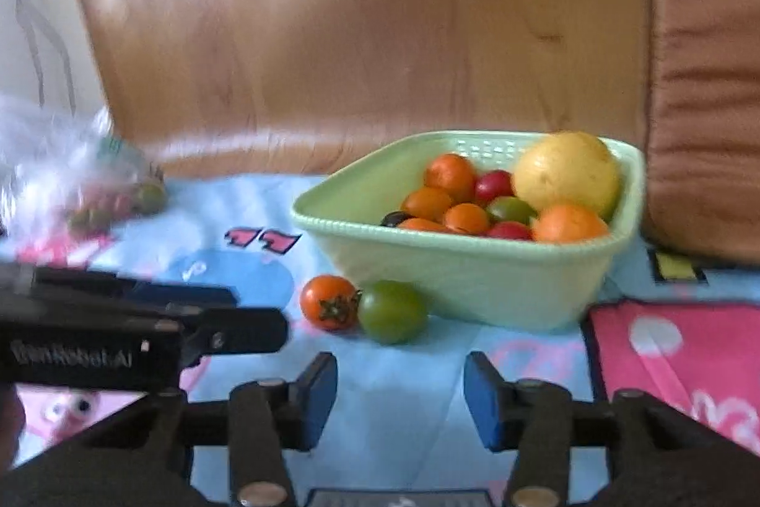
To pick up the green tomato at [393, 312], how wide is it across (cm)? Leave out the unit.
3.2

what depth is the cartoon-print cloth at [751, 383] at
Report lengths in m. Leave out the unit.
0.143

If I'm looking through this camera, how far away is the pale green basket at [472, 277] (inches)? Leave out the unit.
7.6

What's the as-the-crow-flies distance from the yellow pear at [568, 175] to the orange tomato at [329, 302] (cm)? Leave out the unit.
14.5

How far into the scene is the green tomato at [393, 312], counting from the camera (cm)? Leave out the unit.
20.3

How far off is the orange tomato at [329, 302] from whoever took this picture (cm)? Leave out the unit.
21.6

